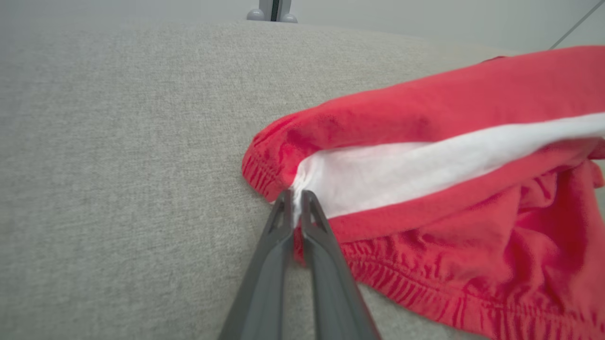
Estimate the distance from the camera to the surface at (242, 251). 0.104 m
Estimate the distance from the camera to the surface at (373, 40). 0.274 m
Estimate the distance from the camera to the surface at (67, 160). 0.108 m
